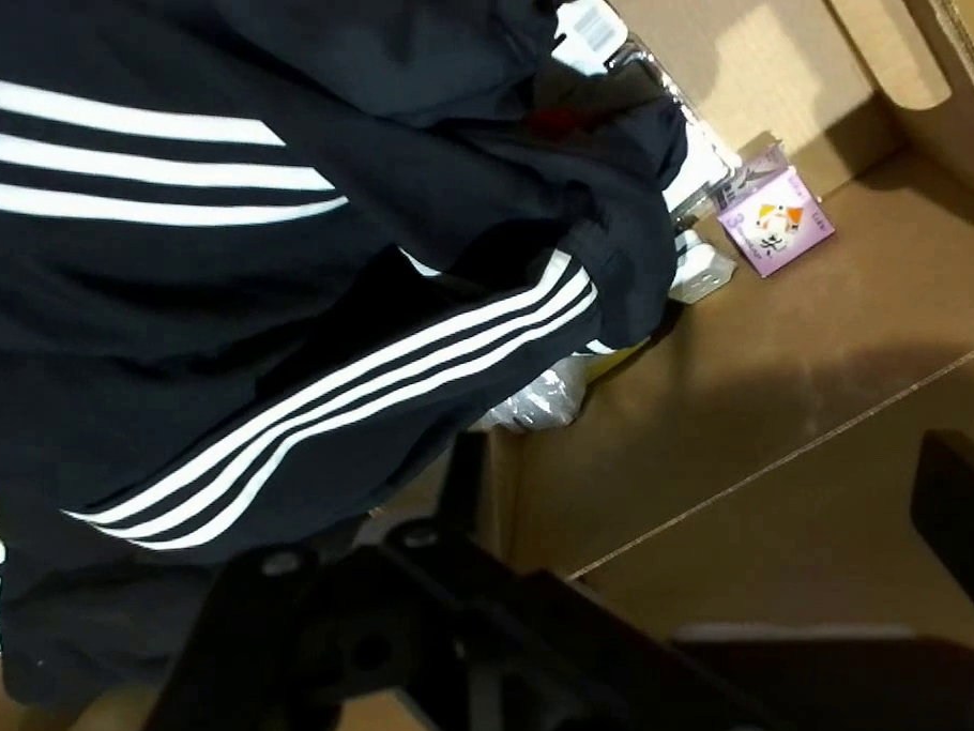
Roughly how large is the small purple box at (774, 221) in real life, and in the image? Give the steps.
True size ≈ 7.7 cm
Edges: (740, 169), (798, 256)
Size in pixels = √((798 - 740)² + (256 - 169)²) = 105 px
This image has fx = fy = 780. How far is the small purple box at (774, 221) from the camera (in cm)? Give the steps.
Distance = focal length · true size / size in pixels = 780 · 7.7 / 105 = 57.2 cm
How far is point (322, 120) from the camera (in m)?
0.347
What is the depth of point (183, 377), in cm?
37.7
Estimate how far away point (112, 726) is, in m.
0.692
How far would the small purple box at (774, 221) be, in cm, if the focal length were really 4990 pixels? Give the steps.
Distance = focal length · true size / size in pixels = 4990 · 7.7 / 105 = 365.9 cm
